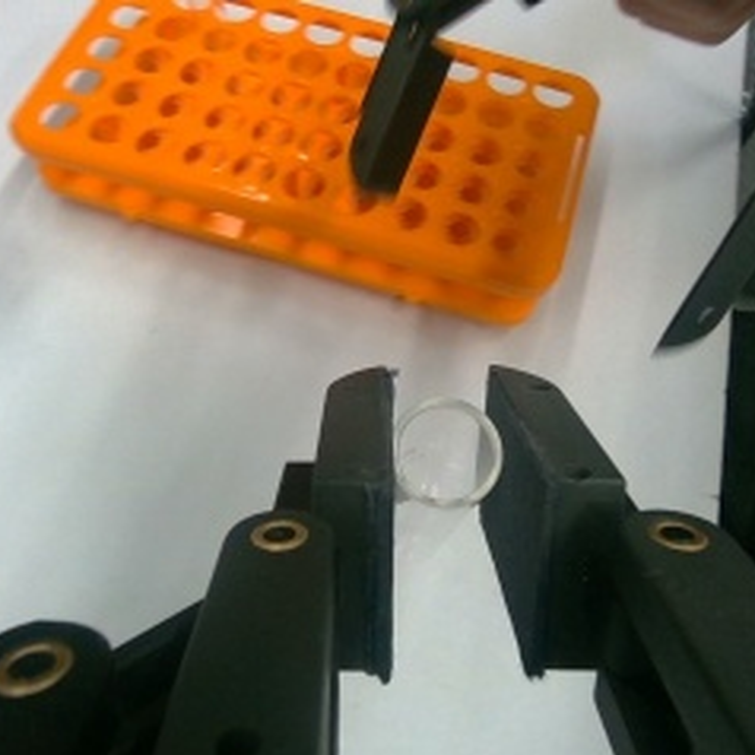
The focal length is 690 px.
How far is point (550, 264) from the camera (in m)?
0.276
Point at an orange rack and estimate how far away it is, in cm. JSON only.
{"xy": [306, 144], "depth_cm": 30.2}
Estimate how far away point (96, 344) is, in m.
0.305
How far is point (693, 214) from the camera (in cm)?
35.2
